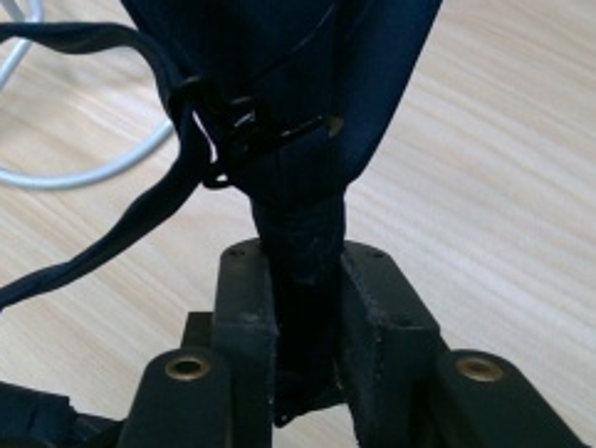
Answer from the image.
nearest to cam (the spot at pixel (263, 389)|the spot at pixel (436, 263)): the spot at pixel (263, 389)
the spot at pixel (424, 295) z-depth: 22.9 cm
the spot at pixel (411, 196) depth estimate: 24.4 cm
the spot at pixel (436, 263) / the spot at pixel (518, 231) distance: 3.9 cm
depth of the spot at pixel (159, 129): 24.8 cm
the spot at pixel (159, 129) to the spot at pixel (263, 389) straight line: 19.4 cm
